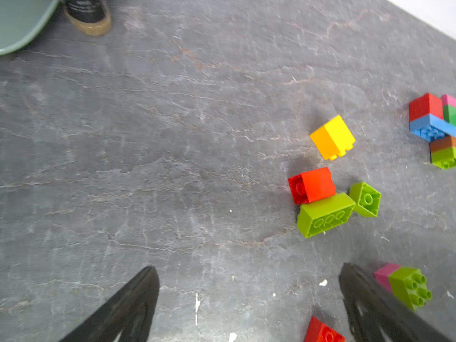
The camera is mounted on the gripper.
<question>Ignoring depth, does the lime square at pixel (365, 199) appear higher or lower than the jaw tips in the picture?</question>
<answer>higher</answer>
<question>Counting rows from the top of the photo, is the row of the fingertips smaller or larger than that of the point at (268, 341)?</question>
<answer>smaller</answer>
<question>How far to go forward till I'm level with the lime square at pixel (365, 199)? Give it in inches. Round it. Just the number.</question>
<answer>6</answer>
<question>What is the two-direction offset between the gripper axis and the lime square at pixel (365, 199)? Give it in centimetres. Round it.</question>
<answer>16 to the right and 7 down</answer>
